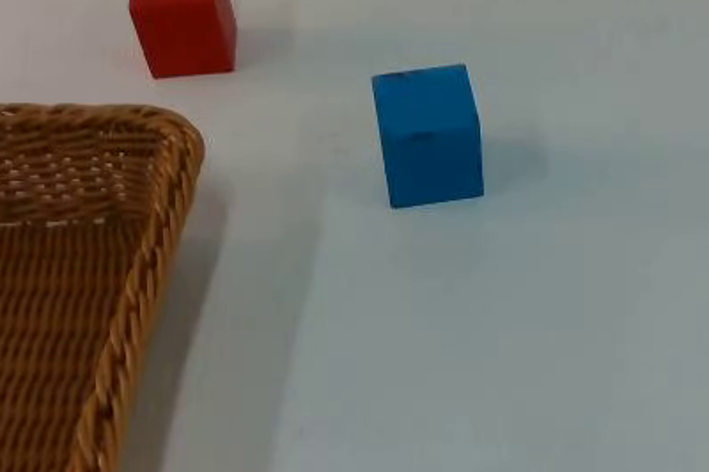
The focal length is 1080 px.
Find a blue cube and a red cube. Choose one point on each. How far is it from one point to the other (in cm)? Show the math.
Blue cube: at (428, 135), depth ≈ 52.6 cm
Red cube: at (181, 16), depth ≈ 61.5 cm
Gap across the image ≈ 16.6 cm
Depth gap = 61.5 - 52.6 = 8.9 cm
Total distance = √(gap across the image² + depth gap²) = √(16.6² + 8.9²) = 18.8 cm
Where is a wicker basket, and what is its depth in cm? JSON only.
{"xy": [38, 410], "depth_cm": 47.2}
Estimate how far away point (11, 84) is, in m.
0.647
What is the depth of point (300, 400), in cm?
48.7
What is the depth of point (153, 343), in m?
0.512
